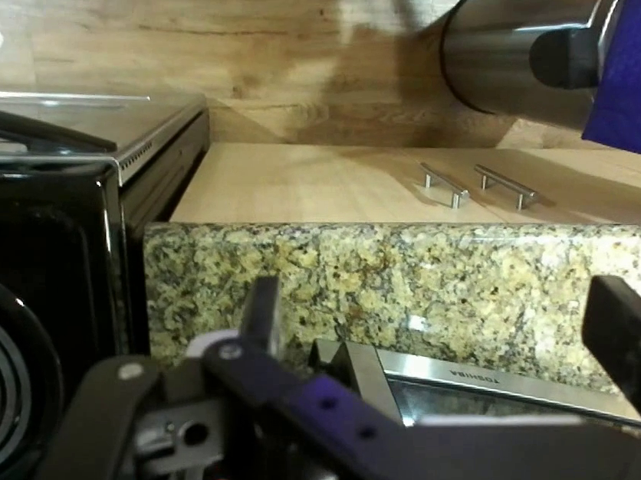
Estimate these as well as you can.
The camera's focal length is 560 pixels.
distance from camera to the door @ 490,378: 51.1 centimeters
point 459,195 depth from viewpoint: 72.8 centimeters
point 629,383 distance to camera: 13.7 centimeters
point 117,49 depth from viewpoint: 112.5 centimeters
